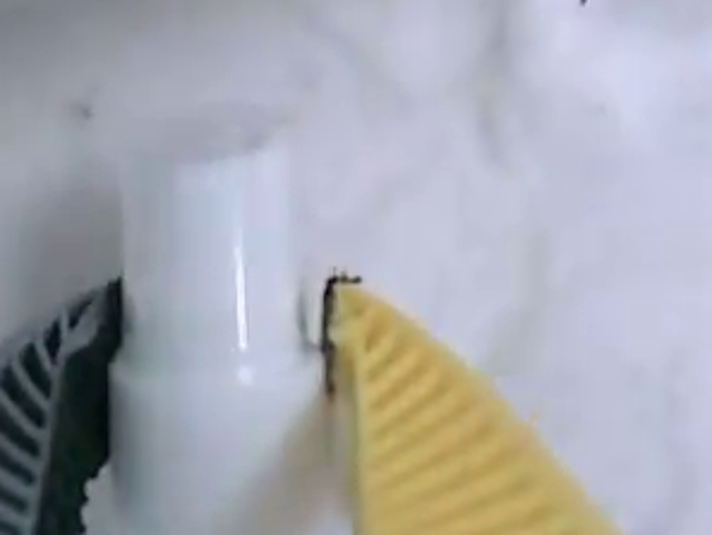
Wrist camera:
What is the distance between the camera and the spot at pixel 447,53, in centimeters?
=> 14 cm.
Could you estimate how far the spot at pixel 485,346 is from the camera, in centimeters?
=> 15 cm.
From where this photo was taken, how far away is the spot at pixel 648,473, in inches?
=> 6 in.
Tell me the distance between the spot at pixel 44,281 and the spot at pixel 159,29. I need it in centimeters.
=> 4 cm.
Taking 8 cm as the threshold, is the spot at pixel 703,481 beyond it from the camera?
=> Yes.
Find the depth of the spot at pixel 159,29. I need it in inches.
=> 5 in.
